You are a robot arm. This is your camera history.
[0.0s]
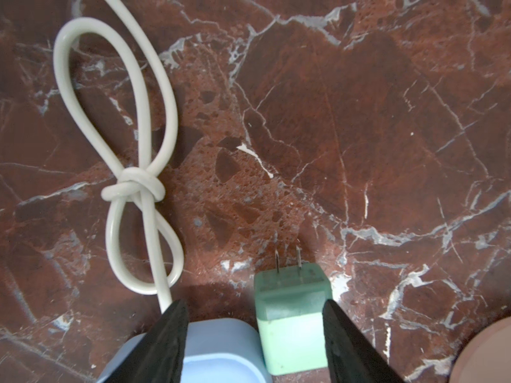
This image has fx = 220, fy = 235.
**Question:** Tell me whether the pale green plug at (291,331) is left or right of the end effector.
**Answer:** right

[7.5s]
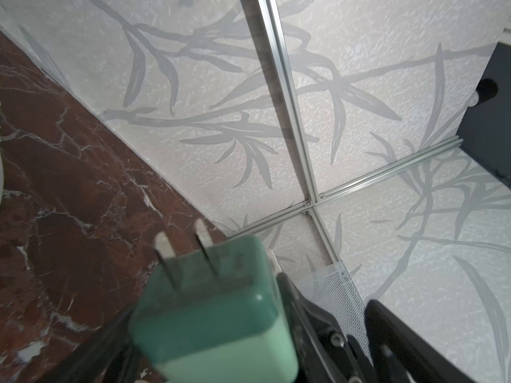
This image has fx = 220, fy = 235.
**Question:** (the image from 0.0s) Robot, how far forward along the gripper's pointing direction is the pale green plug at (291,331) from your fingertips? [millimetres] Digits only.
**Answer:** 7

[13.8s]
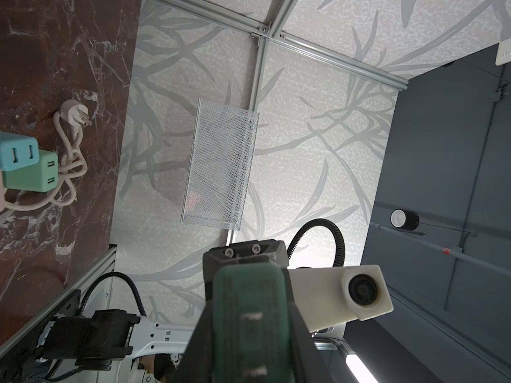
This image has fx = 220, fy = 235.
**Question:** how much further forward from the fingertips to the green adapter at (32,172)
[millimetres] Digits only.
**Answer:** 155

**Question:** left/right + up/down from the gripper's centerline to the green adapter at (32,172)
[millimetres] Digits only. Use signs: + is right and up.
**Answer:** [-238, 1]

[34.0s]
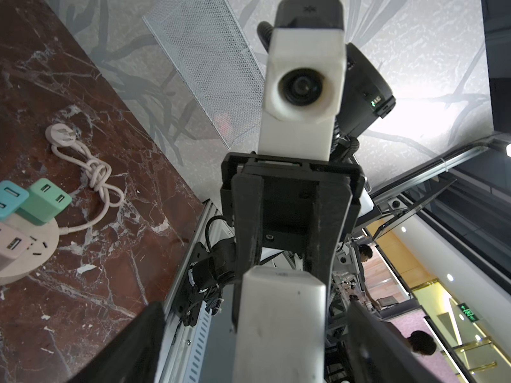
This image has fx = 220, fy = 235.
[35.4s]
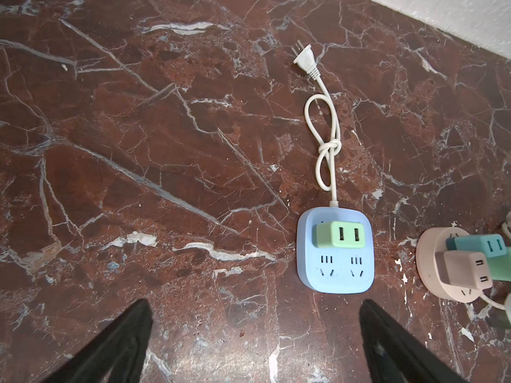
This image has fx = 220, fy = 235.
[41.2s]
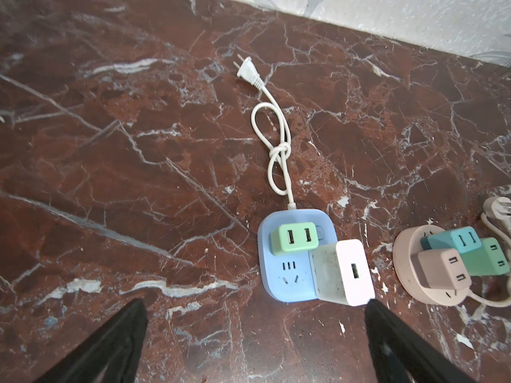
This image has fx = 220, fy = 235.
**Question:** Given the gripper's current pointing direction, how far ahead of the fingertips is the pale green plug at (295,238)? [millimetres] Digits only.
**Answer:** 109

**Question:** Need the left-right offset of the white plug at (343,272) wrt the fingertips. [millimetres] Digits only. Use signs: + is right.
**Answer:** 82

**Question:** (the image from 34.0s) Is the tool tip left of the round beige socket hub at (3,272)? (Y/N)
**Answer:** N

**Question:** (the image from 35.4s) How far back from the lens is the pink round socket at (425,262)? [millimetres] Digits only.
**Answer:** 317

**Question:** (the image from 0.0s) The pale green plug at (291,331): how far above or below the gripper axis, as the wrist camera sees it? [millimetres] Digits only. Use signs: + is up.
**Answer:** -23

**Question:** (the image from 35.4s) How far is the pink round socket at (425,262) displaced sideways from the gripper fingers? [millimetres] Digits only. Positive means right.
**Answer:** 250

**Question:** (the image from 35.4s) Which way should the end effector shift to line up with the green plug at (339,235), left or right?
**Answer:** right

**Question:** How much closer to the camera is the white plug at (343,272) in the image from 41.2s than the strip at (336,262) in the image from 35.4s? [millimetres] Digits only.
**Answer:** 65

